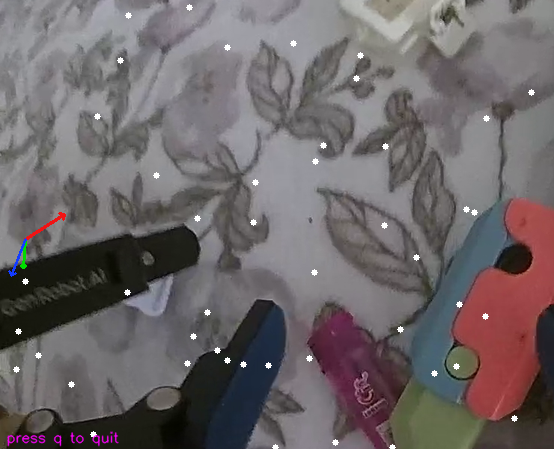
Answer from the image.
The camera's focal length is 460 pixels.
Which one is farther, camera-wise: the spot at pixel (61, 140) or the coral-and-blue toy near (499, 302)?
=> spot at pixel (61, 140)
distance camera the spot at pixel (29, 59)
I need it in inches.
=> 16.2
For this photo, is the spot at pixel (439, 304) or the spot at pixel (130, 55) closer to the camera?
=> spot at pixel (439, 304)
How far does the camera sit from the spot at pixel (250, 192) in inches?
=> 8.4
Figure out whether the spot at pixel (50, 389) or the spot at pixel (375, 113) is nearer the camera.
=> spot at pixel (375, 113)
